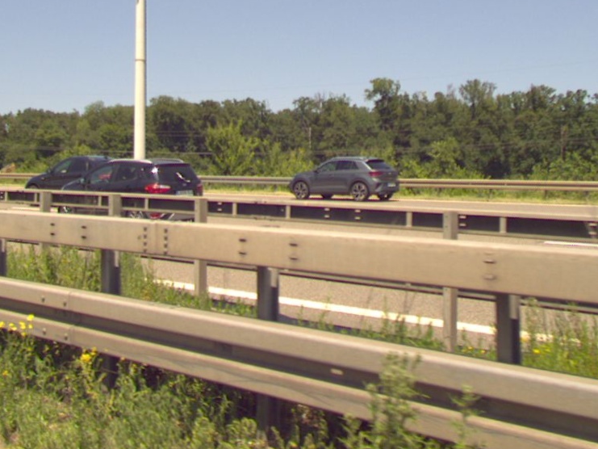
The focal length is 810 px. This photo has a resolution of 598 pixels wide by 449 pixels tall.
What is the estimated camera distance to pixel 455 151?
35154mm

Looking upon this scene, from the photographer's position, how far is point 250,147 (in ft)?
145

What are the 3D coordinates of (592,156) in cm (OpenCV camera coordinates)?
(1160, -269, 3242)

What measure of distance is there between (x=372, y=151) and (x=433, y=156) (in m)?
3.07

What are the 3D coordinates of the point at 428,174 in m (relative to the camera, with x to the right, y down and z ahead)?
(4.22, -1.66, 26.74)

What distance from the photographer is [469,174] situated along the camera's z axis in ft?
112

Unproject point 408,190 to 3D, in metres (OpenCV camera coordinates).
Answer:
(3.59, -1.12, 26.79)

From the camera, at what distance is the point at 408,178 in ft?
88.1

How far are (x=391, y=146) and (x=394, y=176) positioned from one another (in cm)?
960

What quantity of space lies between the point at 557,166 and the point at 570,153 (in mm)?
737

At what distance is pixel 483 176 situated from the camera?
110 feet

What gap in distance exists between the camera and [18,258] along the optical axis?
9046 mm

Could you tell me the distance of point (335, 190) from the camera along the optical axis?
28703 millimetres

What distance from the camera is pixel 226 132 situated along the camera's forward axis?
4350cm

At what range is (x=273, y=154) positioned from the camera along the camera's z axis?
42.5 m
